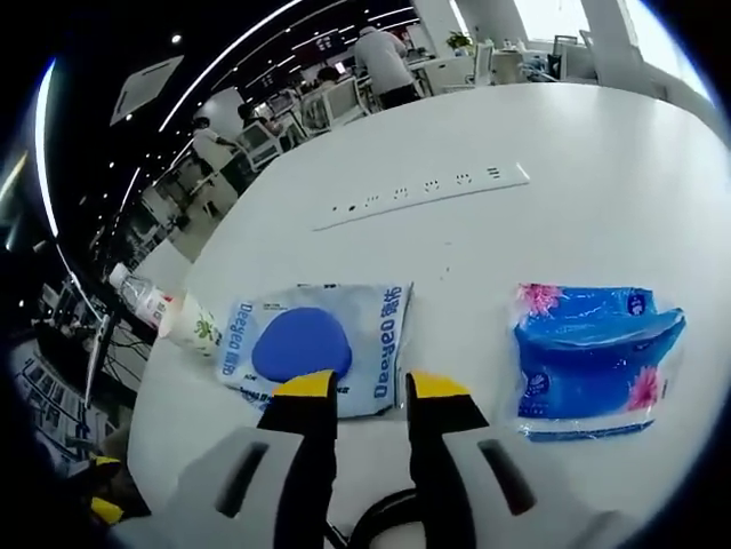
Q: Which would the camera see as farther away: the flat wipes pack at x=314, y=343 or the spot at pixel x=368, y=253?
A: The spot at pixel x=368, y=253, by depth.
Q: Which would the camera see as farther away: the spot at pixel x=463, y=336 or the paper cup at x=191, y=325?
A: The paper cup at x=191, y=325, by depth.
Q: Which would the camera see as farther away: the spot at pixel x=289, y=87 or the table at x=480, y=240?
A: The spot at pixel x=289, y=87, by depth.
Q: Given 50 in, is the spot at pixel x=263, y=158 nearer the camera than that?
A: No.
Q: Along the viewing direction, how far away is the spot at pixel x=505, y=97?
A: Approximately 42.9 cm.
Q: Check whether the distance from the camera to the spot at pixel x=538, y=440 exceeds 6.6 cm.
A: Yes.
